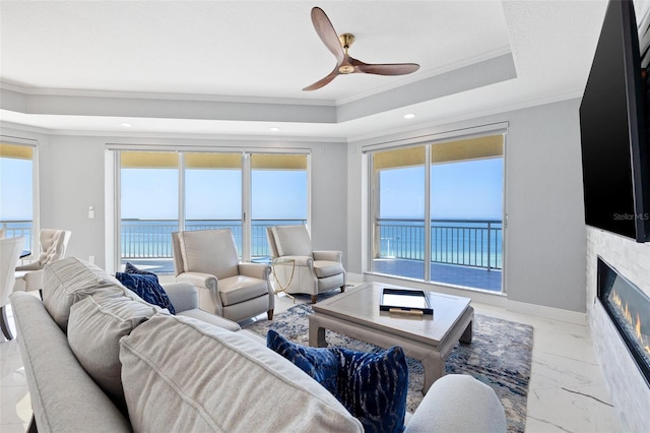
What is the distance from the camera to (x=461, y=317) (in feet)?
7.13

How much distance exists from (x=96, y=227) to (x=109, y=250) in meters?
0.38

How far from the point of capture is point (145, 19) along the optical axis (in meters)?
2.32

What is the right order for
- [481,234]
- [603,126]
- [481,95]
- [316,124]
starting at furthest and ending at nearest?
[481,234] → [316,124] → [481,95] → [603,126]

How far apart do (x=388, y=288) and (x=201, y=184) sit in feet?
11.9

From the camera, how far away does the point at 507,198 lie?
3479 millimetres

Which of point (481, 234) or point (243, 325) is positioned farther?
point (481, 234)

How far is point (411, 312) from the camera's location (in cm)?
211

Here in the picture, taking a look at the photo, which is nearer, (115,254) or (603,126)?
(603,126)

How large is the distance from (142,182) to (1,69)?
208cm

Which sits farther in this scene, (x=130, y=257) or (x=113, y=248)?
(x=130, y=257)

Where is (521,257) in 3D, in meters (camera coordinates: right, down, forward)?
(2.18, 0.46, 3.36)

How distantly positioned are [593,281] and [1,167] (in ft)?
23.4

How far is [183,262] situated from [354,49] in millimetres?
2623

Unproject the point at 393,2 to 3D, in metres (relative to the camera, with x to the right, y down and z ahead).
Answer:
(0.49, -1.52, 2.14)

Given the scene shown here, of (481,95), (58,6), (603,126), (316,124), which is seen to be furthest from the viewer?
(316,124)

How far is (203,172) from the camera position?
4.96 meters

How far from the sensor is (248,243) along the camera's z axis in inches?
190

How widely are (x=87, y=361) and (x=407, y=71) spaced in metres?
2.61

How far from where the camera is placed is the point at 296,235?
4.21 metres

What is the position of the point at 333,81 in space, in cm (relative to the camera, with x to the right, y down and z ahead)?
(10, -154, 346)

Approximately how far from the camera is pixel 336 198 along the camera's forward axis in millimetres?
4934

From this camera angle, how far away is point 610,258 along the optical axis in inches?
74.3
